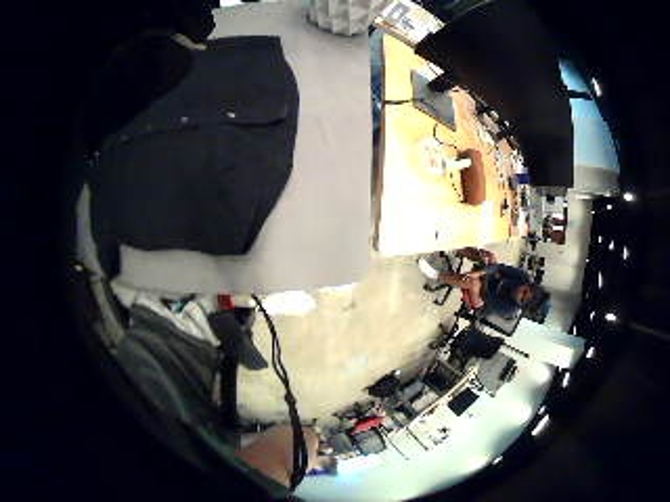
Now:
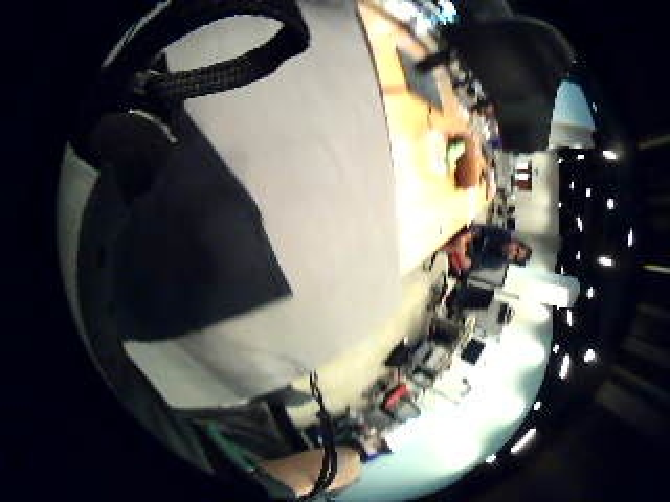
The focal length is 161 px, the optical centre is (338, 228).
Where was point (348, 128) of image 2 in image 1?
[339, 122]
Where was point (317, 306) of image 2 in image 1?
[282, 245]
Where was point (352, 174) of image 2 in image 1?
[335, 154]
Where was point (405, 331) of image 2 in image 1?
[399, 364]
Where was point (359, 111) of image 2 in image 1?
[351, 112]
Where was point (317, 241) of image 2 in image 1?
[294, 192]
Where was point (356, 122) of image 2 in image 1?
[347, 119]
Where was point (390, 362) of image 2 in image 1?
[374, 390]
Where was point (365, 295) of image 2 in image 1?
[329, 259]
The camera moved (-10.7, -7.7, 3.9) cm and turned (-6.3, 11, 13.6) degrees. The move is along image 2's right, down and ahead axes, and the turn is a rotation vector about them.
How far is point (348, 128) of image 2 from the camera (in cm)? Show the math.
Match in image 1: (339, 122)
Lens distortion: too large to triangulate
Depth ~ 19.1 cm
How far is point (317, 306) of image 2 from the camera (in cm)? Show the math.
Match in image 1: (282, 245)
Lens distortion: small
Without the rotation = (282, 245) rotated by (6.3, -11, -13.6) degrees = (250, 246)
Parallax in x = 250 - 317 = -67 px
Pixels from centre = 250 - 338 = -88 px
Depth = (focal length * move right - pixels from centre * move ahead) / parallax = (161 * (-10.7) - (-88) * 3.9) / (-67) = (-1722.7 - (-343.2)) / (-67) = -1379.5 / (-67) = 20.6 cm
